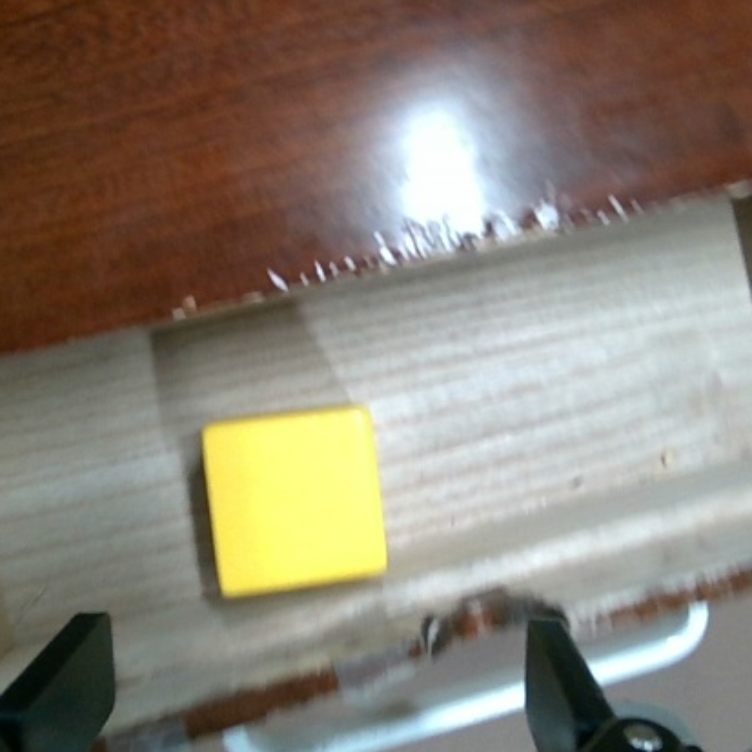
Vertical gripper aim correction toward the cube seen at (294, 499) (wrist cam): up
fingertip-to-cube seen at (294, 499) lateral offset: left 1 cm
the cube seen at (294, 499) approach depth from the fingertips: 4 cm
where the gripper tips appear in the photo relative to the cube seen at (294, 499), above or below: below
